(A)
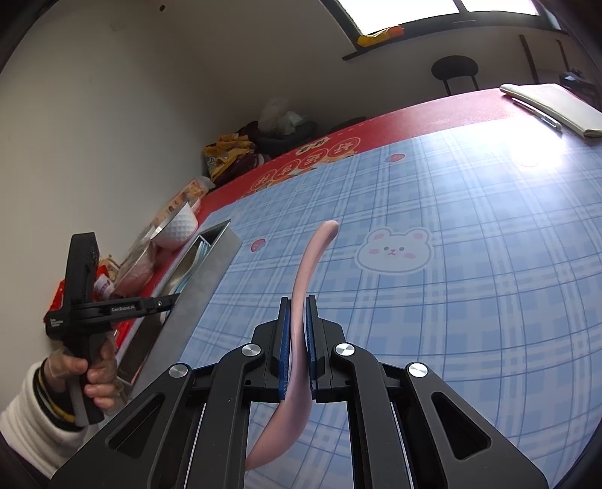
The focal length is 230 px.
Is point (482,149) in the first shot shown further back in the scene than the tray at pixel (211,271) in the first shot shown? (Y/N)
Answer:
N
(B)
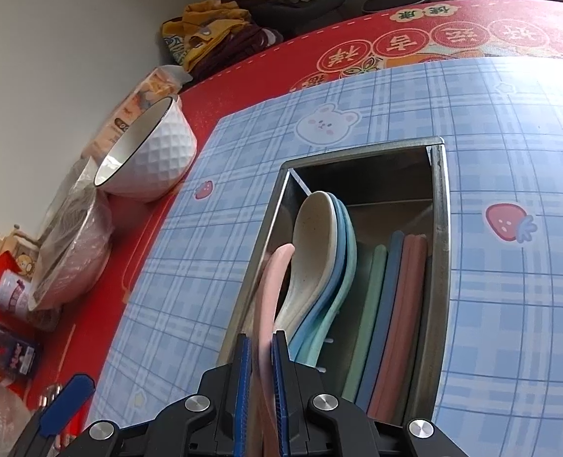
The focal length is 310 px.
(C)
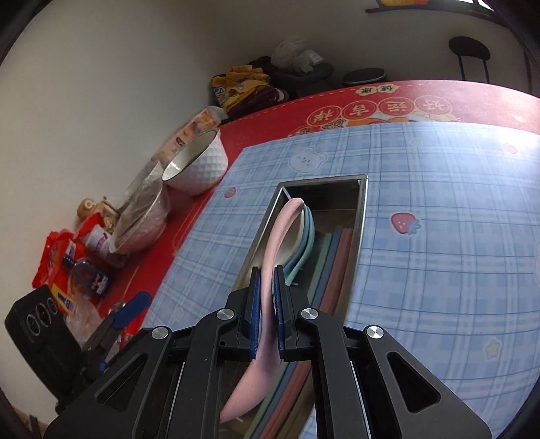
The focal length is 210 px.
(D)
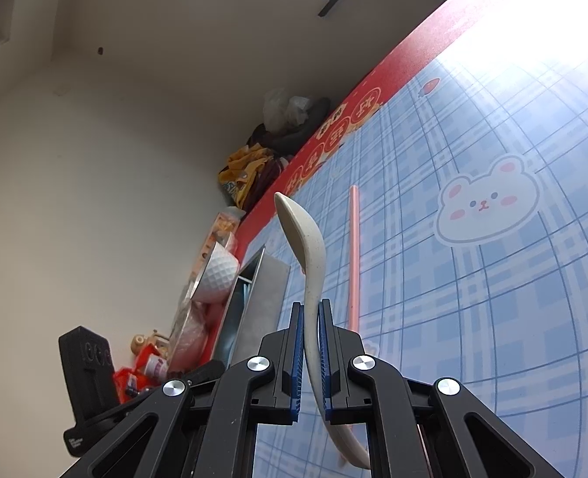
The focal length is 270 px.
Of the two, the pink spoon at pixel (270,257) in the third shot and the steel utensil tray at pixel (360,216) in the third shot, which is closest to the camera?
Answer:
pink spoon
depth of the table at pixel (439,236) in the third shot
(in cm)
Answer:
13.6
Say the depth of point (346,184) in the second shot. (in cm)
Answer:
17.8
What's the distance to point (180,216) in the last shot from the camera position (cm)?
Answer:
102.0
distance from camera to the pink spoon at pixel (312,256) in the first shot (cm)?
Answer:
13.3
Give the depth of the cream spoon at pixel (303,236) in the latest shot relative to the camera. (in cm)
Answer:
12.6
